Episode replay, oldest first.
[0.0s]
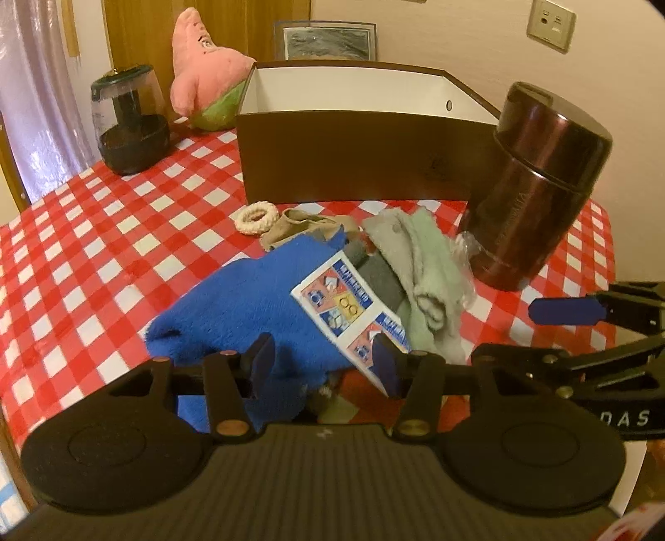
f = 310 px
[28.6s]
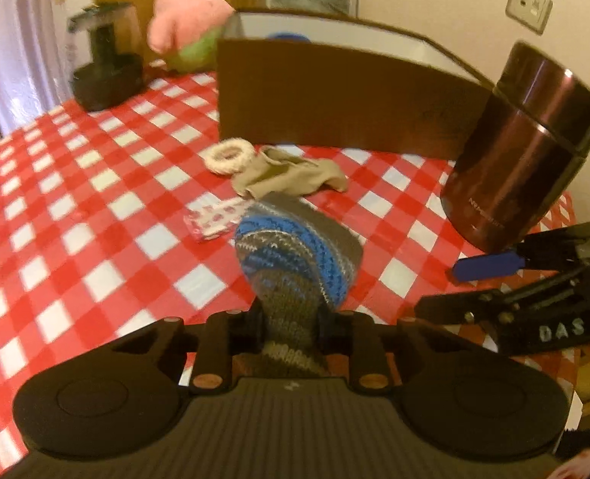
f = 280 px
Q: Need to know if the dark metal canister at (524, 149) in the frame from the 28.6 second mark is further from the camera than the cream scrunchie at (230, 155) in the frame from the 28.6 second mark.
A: no
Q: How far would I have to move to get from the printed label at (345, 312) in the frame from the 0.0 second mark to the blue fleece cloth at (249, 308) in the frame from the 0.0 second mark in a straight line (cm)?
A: 6.5
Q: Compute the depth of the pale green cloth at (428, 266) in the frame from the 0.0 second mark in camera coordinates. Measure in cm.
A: 21.2
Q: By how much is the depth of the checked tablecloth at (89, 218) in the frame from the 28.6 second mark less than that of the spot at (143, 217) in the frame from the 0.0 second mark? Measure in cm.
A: 13.6
